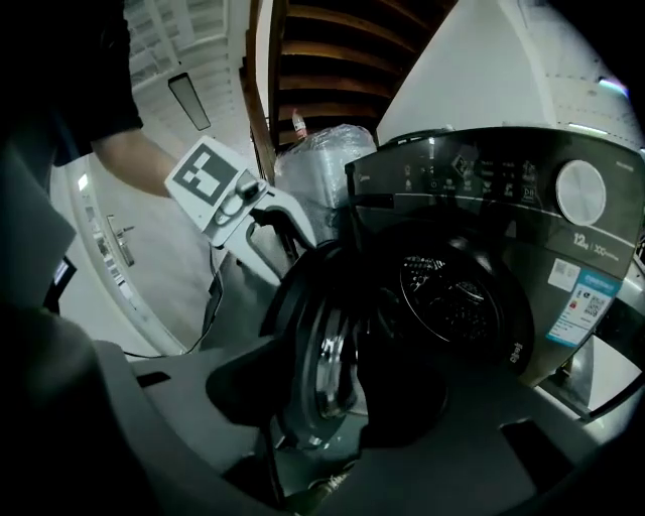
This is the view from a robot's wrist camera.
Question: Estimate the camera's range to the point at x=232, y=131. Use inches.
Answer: Roughly 93.3 in from the viewpoint.

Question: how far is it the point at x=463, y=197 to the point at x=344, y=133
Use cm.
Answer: About 73.8 cm.

